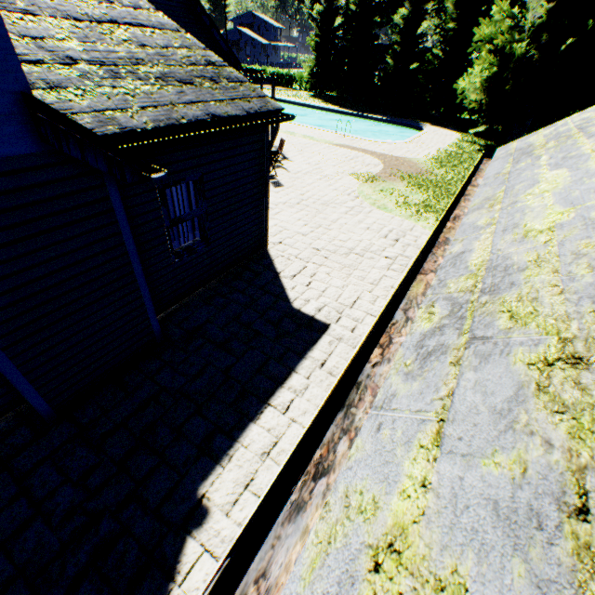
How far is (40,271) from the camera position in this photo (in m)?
3.52

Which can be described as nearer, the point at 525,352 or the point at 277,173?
the point at 525,352

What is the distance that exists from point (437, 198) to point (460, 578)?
14.5 meters

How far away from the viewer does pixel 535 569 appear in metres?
0.59

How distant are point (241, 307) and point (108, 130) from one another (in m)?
3.86

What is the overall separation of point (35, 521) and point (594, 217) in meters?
5.98

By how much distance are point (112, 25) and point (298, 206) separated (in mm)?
7230

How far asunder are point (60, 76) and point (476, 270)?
519 cm

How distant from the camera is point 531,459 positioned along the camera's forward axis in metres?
0.77

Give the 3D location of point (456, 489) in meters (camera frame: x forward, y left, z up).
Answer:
(0.79, -0.42, -0.51)

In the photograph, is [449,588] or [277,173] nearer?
[449,588]

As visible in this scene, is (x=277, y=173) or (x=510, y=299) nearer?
(x=510, y=299)

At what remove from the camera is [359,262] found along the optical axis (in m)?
8.49

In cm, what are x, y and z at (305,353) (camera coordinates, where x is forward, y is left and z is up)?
(580, -15, -110)

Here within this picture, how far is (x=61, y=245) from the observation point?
360cm

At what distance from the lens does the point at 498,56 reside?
69.6ft

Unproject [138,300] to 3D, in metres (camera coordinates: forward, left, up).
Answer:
(4.89, 2.62, -0.05)

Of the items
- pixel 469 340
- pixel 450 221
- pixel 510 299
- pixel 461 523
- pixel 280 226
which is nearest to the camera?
pixel 461 523

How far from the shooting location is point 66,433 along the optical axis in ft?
14.1

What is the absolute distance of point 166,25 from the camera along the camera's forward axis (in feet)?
17.1

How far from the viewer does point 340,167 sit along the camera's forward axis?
15.3 meters

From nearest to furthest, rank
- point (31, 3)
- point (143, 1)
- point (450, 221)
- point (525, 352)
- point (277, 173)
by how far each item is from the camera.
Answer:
point (525, 352), point (450, 221), point (31, 3), point (143, 1), point (277, 173)

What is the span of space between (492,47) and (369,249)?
23.9 meters
